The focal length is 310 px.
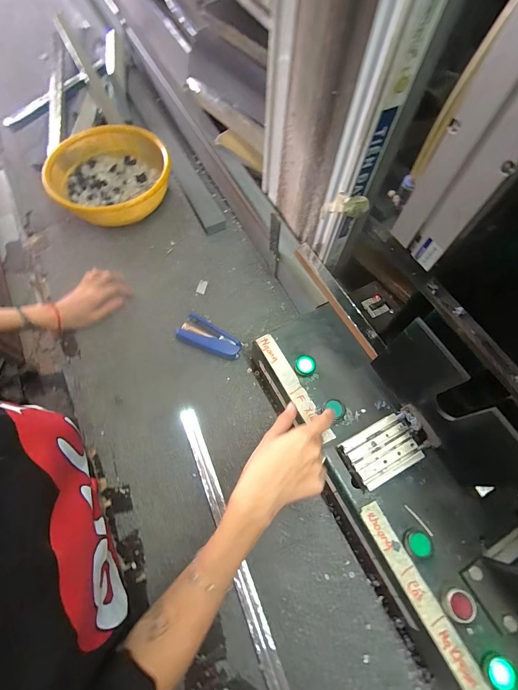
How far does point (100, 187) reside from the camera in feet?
2.025

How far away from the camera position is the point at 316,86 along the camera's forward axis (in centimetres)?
33.2

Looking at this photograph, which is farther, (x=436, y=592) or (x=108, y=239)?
(x=108, y=239)

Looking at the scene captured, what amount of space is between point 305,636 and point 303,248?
52.5 centimetres

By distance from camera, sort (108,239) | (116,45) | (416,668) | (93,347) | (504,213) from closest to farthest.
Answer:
(504,213)
(416,668)
(93,347)
(108,239)
(116,45)

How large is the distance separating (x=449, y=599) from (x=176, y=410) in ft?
1.301

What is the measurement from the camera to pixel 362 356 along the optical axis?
437 millimetres

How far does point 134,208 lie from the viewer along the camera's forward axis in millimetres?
560

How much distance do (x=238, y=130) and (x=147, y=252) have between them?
0.918 feet

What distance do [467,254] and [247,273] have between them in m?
0.372

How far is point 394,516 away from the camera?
36.2 cm

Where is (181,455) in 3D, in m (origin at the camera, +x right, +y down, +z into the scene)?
(-0.116, 0.165, 0.456)

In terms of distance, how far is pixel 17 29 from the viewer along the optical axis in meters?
0.810

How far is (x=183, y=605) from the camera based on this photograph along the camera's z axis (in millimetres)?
287

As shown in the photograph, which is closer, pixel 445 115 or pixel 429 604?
pixel 445 115

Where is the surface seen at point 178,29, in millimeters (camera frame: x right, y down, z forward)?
(-176, -690, 676)

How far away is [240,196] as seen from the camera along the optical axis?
61.7cm

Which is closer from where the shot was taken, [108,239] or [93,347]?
[93,347]

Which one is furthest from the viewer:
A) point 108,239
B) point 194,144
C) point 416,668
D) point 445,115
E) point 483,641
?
point 194,144

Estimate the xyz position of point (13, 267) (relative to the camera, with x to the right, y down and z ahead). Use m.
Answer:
(-1.290, -0.406, 1.594)

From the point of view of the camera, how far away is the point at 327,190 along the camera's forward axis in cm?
39.9

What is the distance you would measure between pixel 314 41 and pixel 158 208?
42.1 cm

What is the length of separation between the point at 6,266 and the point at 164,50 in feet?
4.689
